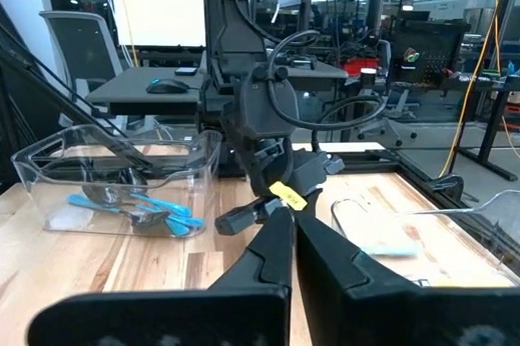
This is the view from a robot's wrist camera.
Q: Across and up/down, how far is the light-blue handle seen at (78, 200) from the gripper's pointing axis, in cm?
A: left by 26.4, down by 13.8
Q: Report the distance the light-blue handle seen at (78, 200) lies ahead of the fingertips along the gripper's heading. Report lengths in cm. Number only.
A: 28.6
